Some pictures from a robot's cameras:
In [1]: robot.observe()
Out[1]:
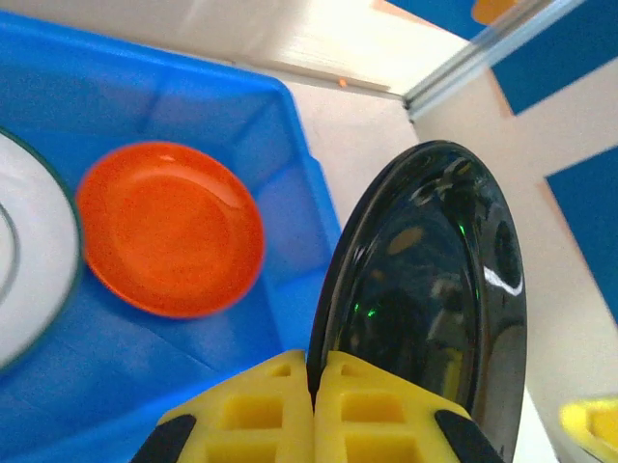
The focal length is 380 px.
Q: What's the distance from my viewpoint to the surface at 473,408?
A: about 170 mm
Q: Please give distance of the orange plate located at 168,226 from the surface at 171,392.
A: about 128 mm
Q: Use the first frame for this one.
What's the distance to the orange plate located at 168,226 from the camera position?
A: about 312 mm
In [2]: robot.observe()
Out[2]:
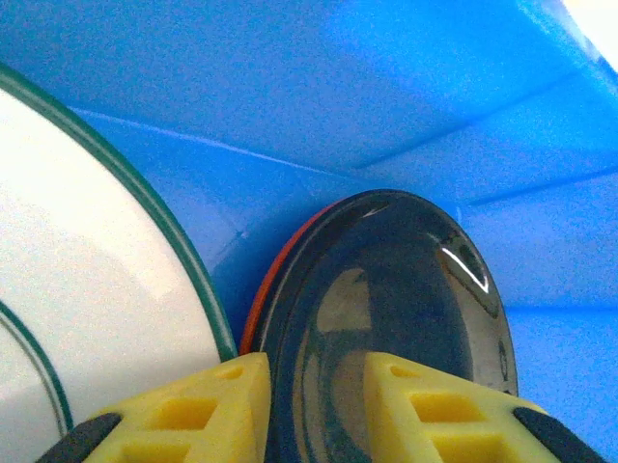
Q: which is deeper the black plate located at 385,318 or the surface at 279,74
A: the black plate located at 385,318
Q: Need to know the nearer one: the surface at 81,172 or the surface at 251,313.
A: the surface at 81,172
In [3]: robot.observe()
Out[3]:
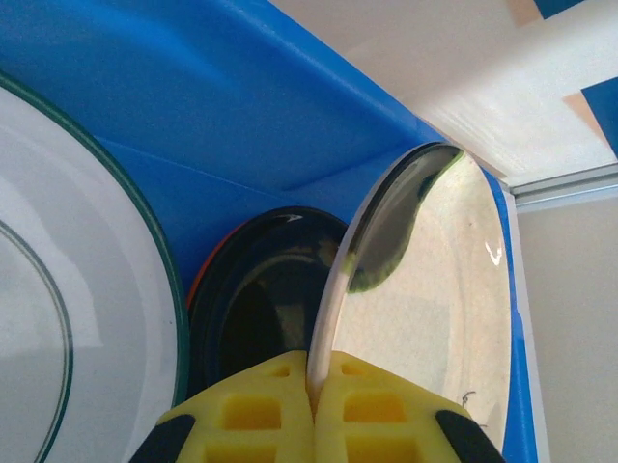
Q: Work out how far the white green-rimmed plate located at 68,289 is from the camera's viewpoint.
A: about 116 mm
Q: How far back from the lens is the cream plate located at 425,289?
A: about 149 mm
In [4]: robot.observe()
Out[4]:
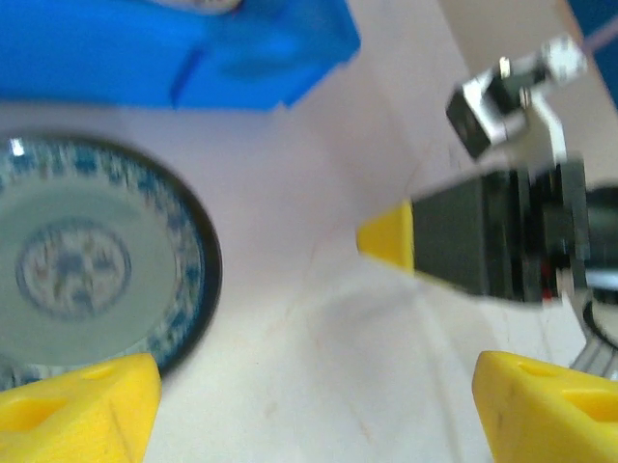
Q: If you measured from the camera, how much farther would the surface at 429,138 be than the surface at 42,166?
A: about 252 mm
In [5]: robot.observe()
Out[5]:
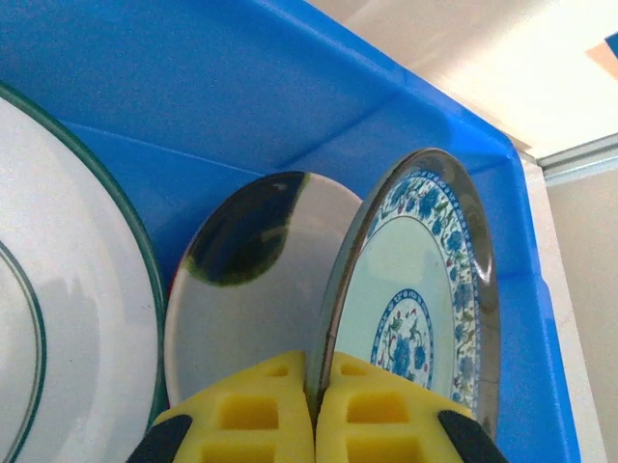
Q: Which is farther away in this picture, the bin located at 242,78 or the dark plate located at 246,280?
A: the dark plate
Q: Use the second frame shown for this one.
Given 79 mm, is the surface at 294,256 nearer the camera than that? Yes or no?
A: no
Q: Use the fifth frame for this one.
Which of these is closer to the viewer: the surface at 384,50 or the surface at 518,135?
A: the surface at 384,50
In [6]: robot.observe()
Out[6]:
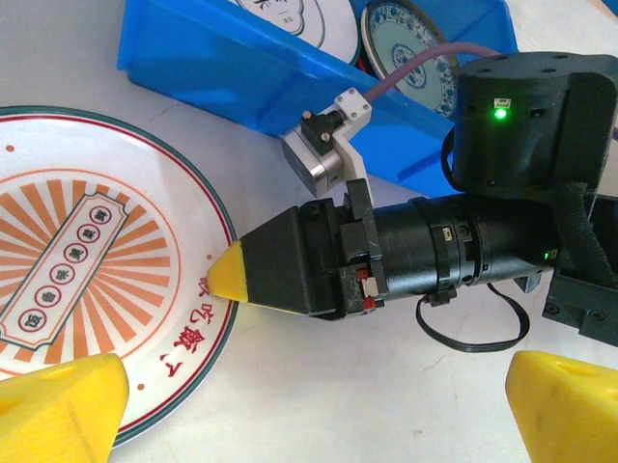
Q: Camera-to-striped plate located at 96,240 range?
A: about 210 mm
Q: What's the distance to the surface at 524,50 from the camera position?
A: about 661 mm
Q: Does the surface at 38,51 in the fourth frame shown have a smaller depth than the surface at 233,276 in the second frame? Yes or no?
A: no
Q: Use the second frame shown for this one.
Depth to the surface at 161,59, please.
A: about 86 mm
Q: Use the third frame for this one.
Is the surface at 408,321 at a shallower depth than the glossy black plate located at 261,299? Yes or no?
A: yes
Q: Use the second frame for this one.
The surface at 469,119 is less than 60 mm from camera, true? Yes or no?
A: no
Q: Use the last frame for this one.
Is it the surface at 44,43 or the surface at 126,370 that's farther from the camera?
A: the surface at 44,43
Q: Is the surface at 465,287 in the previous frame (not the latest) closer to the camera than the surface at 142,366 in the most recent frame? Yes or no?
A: yes
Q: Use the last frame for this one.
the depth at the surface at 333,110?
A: about 225 mm
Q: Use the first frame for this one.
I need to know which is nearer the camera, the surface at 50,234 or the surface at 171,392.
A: the surface at 50,234
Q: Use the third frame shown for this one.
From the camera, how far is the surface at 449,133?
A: about 433 mm
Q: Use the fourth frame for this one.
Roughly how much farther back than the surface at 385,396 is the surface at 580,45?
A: about 237 mm
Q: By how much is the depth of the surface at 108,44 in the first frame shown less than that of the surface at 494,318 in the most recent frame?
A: 157 mm
